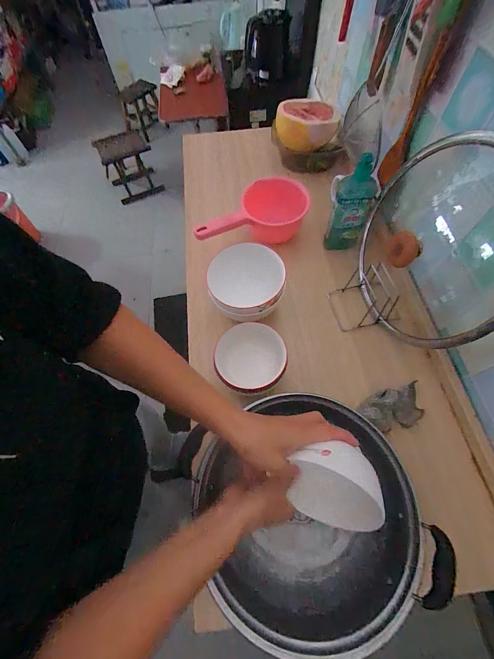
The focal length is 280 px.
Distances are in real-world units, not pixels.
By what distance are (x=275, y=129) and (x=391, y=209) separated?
1.371 ft

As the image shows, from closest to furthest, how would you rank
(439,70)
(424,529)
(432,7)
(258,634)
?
(258,634) < (424,529) < (432,7) < (439,70)

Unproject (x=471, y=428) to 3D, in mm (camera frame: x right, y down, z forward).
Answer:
(384, 169, 484)

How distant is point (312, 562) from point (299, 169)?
886 mm

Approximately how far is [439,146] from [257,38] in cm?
107.1

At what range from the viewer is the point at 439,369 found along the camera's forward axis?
20.55 inches

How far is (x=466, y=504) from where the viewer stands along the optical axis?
46.9 centimetres

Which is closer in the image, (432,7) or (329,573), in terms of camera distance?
(329,573)

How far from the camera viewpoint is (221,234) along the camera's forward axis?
0.62 m

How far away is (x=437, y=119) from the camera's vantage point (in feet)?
1.60

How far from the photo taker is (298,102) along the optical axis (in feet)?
2.55

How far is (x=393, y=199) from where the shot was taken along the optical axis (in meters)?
0.53

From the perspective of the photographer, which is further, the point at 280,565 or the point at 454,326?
the point at 454,326

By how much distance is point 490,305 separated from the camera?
0.45 metres

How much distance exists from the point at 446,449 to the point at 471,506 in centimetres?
8.6

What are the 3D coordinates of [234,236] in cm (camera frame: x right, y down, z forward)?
(-2.8, -20.6, 62.7)

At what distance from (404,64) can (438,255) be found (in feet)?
1.24

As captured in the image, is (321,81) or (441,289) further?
(321,81)

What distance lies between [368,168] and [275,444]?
51.1 cm

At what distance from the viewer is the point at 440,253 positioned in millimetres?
649

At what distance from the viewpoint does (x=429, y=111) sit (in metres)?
0.49

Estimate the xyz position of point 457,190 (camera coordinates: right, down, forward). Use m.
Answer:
(0.408, -0.268, 0.548)

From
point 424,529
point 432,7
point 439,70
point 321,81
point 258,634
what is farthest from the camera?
point 321,81
